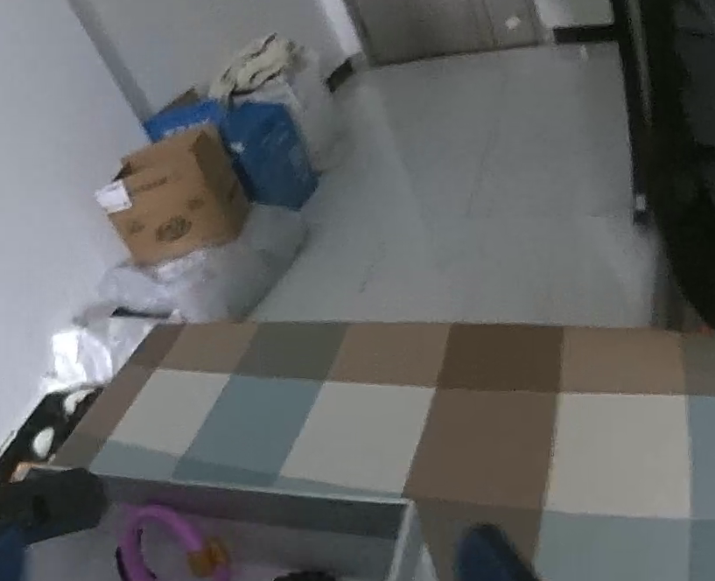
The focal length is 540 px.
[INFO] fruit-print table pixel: Not in the image.
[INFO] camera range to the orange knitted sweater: Can't see any orange knitted sweater.
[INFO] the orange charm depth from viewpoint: 182 millimetres.
